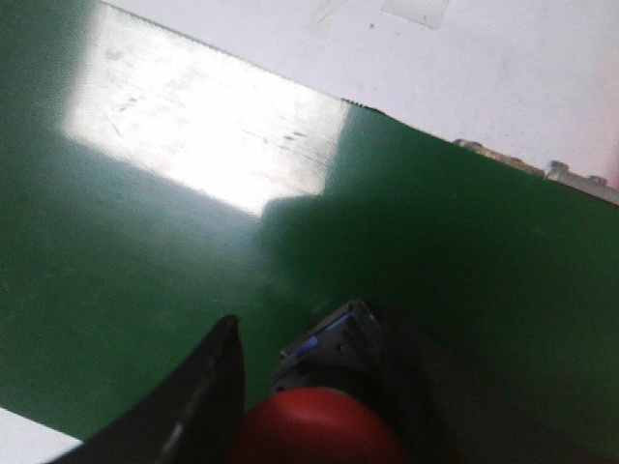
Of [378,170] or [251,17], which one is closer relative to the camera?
[378,170]

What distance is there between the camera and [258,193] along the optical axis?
17.2cm

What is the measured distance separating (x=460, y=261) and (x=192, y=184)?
0.100 m

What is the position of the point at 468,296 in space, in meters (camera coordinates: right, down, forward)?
(0.058, 0.027, 0.171)

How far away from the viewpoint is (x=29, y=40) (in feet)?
0.567

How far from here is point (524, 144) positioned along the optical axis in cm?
23.5

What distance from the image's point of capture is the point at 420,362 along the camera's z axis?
0.087m

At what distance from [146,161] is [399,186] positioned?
3.62 inches

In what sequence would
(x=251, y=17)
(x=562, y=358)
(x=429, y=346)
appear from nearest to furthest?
(x=429, y=346), (x=562, y=358), (x=251, y=17)

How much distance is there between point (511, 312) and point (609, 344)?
0.119 ft

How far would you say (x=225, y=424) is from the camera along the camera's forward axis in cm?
9.3

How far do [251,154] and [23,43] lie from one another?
0.300 ft

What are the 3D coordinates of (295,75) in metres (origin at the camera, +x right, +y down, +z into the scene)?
(-0.005, -0.072, 0.238)

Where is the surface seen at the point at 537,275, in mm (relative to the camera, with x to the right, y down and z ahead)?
(82, 20, 170)

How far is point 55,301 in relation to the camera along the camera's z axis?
174 mm

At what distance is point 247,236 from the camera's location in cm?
17.2

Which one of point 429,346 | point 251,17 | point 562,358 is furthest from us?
point 251,17

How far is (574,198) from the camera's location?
17.0 centimetres

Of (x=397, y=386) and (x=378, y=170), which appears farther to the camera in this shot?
(x=378, y=170)

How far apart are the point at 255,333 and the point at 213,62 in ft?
0.324

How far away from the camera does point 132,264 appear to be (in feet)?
0.569

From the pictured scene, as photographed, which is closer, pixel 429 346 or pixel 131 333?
pixel 429 346
